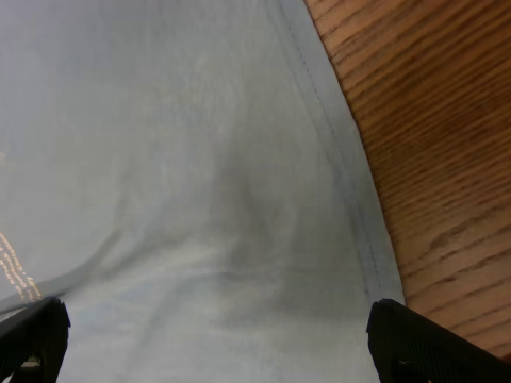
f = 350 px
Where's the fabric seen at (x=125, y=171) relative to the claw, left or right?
Left.
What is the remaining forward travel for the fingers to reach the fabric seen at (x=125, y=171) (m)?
0.111 metres ahead.
